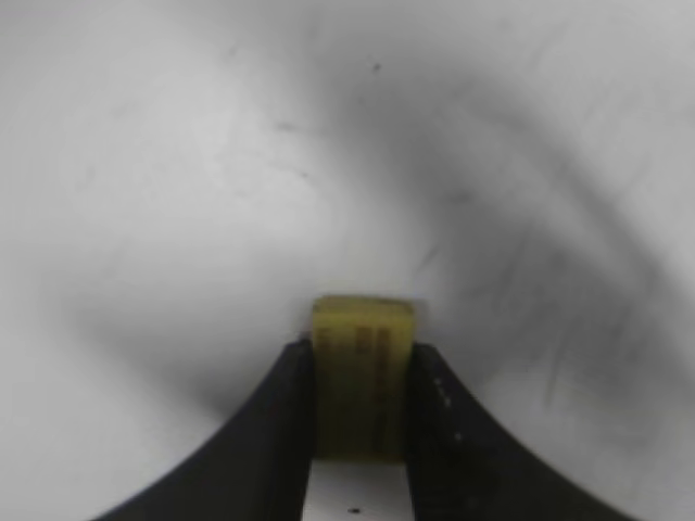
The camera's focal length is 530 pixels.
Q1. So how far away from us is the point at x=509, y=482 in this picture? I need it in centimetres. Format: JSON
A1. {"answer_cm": 6.9}

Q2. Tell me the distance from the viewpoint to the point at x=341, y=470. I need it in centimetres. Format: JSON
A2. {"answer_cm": 13.2}

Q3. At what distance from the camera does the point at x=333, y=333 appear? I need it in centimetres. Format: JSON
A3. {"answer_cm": 11.2}

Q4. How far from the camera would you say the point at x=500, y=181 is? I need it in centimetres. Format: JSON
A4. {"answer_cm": 11.6}

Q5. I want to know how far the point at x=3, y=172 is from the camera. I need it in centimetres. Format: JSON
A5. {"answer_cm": 11.9}

